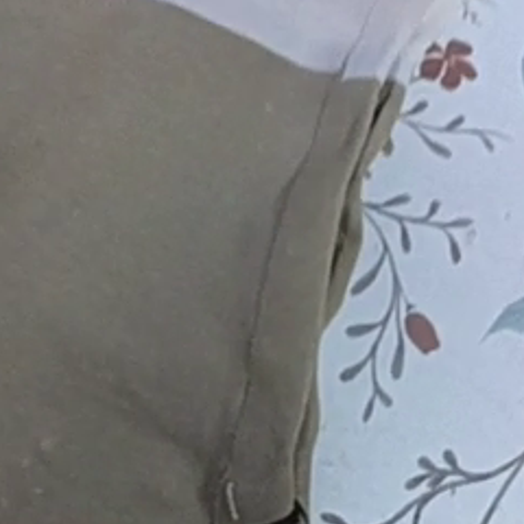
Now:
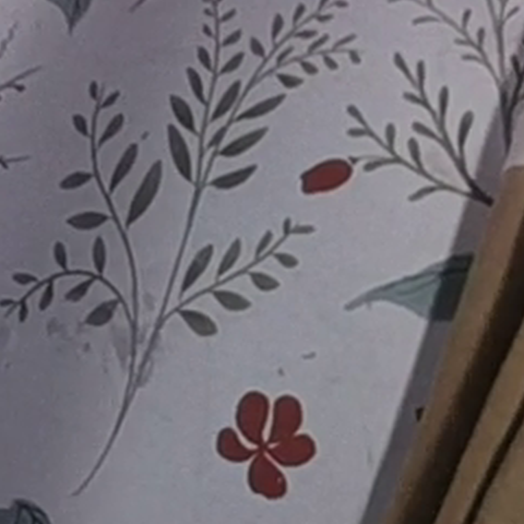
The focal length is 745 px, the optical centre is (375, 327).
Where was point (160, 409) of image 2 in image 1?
out of view
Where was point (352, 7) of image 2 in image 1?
out of view
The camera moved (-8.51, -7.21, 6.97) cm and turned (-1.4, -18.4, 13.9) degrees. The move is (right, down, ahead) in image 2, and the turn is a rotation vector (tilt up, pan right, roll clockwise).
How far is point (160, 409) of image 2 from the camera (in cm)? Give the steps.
Same point in image 1: out of view, so can't triangulate
Estimated depth ≈ 12.5 cm
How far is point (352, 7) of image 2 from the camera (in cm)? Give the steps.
Same point in image 1: out of view, so can't triangulate
Estimated depth ≈ 14.0 cm
